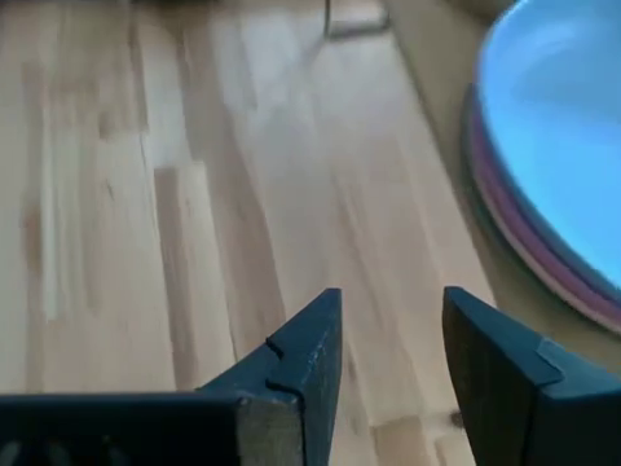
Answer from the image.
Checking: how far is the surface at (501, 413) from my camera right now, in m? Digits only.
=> 0.069
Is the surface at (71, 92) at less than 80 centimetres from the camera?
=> Yes.
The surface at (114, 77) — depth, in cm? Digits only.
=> 41.9
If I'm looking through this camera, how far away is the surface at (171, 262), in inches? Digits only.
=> 13.9
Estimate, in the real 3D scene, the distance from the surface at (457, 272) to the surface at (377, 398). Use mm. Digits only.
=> 125
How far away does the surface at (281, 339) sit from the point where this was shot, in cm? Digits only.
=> 7.5
